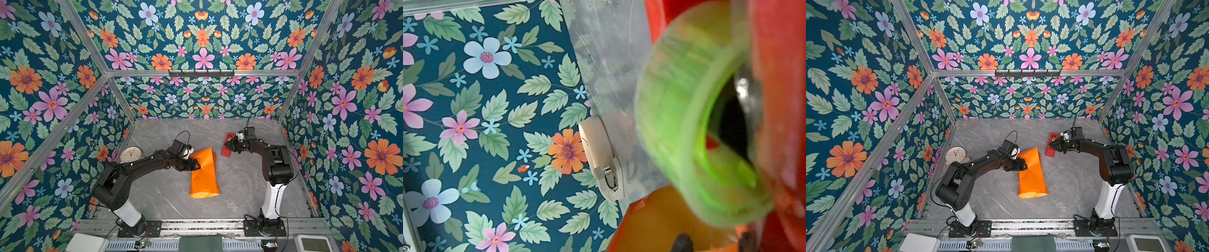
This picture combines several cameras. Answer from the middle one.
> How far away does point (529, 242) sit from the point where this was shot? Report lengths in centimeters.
86.5 cm, roughly.
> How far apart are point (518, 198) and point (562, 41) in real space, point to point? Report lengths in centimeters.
About 37.5 cm.
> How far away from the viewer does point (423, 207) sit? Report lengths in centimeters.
I'd say 82.2 cm.
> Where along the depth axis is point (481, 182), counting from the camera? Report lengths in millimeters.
836 mm.
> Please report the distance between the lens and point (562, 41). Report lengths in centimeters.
About 83.4 cm.
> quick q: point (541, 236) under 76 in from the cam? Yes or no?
yes
